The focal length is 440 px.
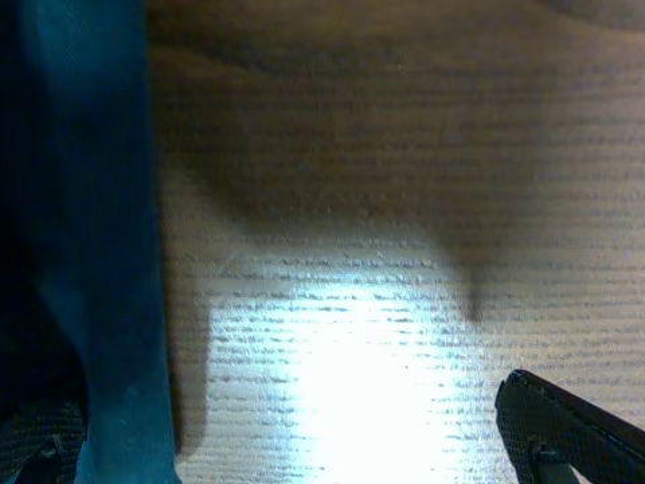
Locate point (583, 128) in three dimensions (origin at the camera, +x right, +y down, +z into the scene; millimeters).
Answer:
(56, -25, 97)

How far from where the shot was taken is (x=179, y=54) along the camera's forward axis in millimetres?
89

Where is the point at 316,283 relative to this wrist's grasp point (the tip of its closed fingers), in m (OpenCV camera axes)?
(0.006, -0.024, 0.012)

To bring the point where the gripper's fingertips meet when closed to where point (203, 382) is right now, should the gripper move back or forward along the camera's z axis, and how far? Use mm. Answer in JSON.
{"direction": "forward", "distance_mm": 20}

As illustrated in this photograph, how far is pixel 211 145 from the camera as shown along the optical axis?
9.5cm

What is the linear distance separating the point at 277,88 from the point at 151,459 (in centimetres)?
10.5

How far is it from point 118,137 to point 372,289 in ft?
0.224

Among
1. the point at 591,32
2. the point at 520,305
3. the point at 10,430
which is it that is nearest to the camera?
the point at 10,430

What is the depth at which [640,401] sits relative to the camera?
0.123 meters

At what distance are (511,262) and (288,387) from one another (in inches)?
2.56

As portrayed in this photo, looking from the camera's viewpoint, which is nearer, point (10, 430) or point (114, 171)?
point (10, 430)

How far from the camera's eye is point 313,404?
119mm

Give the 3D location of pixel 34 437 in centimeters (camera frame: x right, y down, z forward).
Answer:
(-5.2, 3.5, 7.4)

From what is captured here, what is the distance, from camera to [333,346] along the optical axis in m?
0.113

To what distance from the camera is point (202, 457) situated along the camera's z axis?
0.406ft

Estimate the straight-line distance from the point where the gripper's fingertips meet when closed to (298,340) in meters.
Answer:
0.019

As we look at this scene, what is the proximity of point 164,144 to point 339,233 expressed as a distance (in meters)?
0.044

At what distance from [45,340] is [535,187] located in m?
0.123

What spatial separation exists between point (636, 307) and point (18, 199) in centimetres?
15.1

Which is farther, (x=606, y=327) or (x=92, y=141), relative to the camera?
(x=606, y=327)

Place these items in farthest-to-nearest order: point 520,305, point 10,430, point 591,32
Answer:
point 520,305 → point 591,32 → point 10,430

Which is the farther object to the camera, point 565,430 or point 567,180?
point 567,180

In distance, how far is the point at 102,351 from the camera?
0.107 meters

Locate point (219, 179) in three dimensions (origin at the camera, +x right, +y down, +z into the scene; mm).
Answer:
(-23, -14, 98)

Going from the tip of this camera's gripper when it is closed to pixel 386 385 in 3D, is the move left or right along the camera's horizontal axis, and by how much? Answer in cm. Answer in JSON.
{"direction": "right", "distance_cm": 2.4}

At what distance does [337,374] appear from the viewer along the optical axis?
11.6 cm

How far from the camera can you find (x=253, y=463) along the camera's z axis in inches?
4.92
